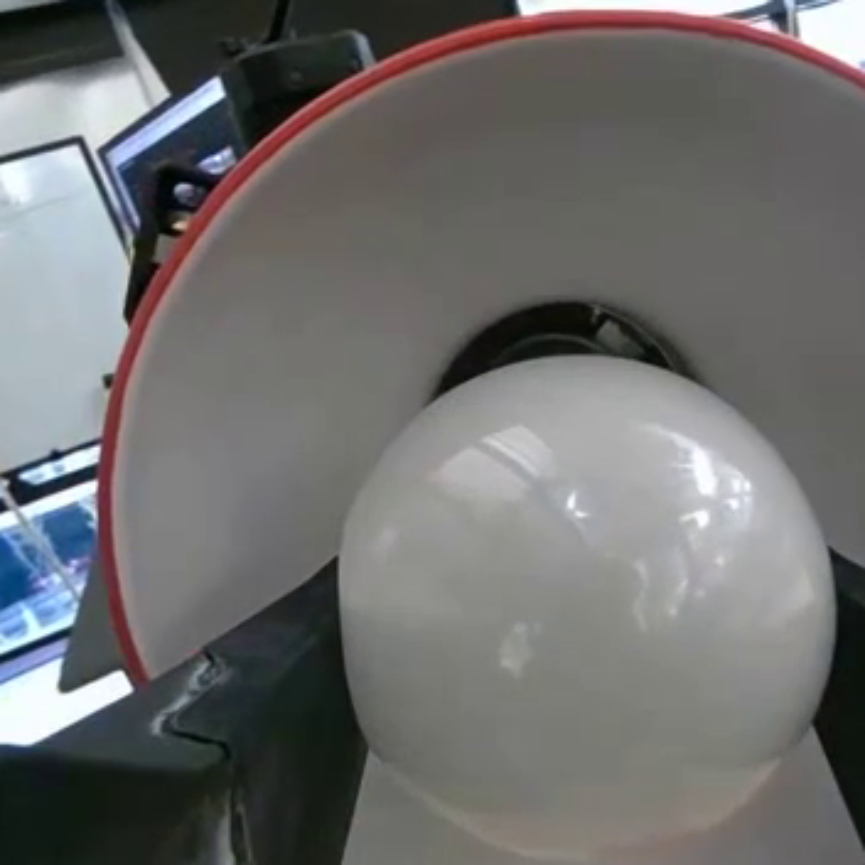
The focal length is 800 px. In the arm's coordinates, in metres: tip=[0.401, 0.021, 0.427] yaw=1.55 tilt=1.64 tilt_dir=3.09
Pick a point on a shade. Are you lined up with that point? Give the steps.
Shade: at (450, 222)
Spot straight below the gripper: (593, 580)
Error right in the picture ~ -0.004 m
Error up in the picture ~ 0.009 m
Picture right, in the arm's axes = (cos(yaw), sin(yaw)) = (cos(1.55), sin(1.55)) = (0.021, 1.000)
Picture up, in the arm's axes = (-sin(yaw), cos(yaw)) = (-1.000, 0.021)
Move = error right * picture right + error up * picture up = -0.004 * (0.021, 1.000) + 0.009 * (-1.000, 0.021) = (-0.009, -0.004) m
Target = tip + move = (0.401, 0.021) + (-0.009, -0.004) = (0.392, 0.017) m
Distance to move = sqrt((-0.009)**2 + (-0.004)**2) = 0.010 m
Lined up (within 0.02 m)? 0.010 < 0.02, so yes
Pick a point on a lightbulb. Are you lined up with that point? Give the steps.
Lightbulb: at (583, 588)
Spot straight below the gripper: (593, 580)
Error right in the picture ~ 0.000 m
Error up in the picture ~ -0.031 m
Picture right, in the arm's axes = (cos(yaw), sin(yaw)) = (cos(1.55), sin(1.55)) = (0.021, 1.000)
Picture up, in the arm's axes = (-sin(yaw), cos(yaw)) = (-1.000, 0.021)
Move = error right * picture right + error up * picture up = 0.000 * (0.021, 1.000) + (-0.031) * (-1.000, 0.021) = (0.031, -0.001) m
Target = tip + move = (0.401, 0.021) + (0.031, -0.001) = (0.432, 0.020) m
Distance to move = sqrt(0.031**2 + (-0.001)**2) = 0.031 m
Lined up (within 0.02 m)? 0.031 >= 0.02, so no
